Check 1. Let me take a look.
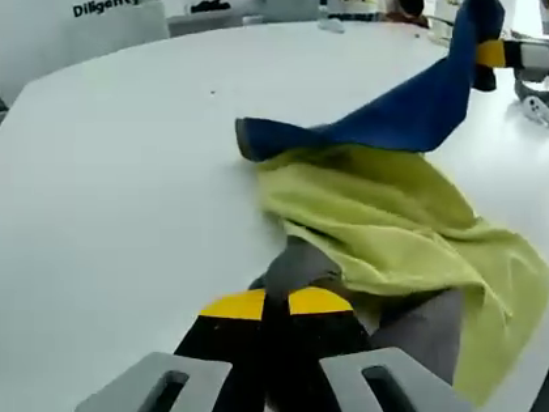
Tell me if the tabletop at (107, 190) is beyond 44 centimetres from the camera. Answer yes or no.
no
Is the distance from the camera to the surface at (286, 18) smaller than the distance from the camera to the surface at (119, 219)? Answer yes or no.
no
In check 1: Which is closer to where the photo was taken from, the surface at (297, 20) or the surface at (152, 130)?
The closer one is the surface at (152, 130).
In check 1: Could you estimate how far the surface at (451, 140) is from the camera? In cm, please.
Roughly 35.2 centimetres.
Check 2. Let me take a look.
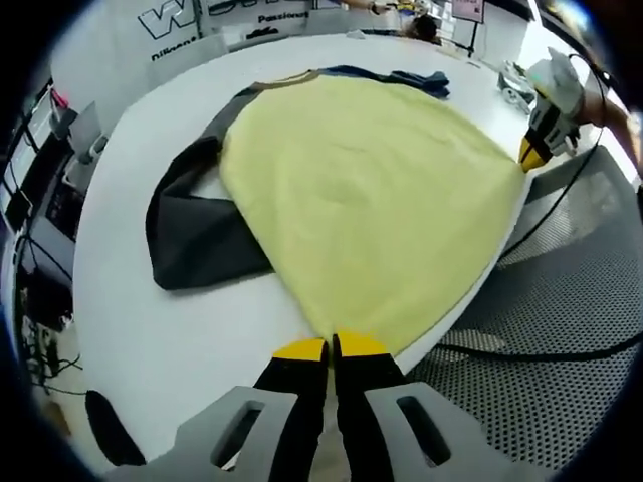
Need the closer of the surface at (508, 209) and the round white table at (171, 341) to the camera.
Pretty sure it's the round white table at (171, 341).
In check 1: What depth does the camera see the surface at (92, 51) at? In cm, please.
Close to 76.1 centimetres.
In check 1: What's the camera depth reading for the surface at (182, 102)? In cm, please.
Depth: 41.1 centimetres.
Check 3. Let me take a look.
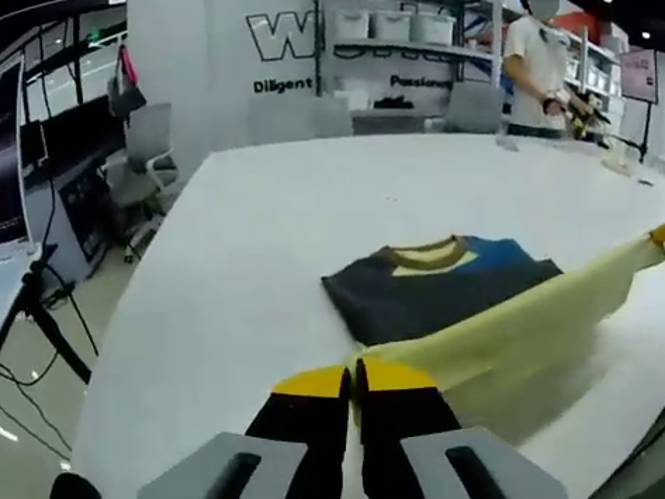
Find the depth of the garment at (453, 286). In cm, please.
The depth is 35.4 centimetres.
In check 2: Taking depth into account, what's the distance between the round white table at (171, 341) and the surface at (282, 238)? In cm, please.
~12.2 centimetres
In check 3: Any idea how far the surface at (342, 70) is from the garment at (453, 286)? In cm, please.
Roughly 260.3 centimetres in a straight line.
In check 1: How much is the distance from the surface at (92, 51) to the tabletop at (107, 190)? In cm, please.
Approximately 90.0 centimetres.
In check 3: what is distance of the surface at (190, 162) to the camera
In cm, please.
The surface at (190, 162) sits about 242.1 centimetres away.
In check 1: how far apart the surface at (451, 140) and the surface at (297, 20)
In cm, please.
About 213.7 centimetres.
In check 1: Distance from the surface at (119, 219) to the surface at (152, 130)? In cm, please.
16.4 centimetres or so.
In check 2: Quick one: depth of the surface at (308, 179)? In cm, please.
Somewhere near 17.8 centimetres.
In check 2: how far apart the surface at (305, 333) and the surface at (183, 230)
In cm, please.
~12.0 centimetres
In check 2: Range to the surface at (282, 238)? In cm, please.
It's roughly 15.0 centimetres from the lens.
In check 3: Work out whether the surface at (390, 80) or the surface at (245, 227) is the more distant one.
The surface at (390, 80).
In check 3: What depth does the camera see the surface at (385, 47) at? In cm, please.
The camera is 227.1 centimetres from the surface at (385, 47).
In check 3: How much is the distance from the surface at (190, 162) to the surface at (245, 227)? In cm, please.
I get 233.7 centimetres.
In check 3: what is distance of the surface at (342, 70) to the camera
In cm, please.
The surface at (342, 70) sits about 235.8 centimetres away.
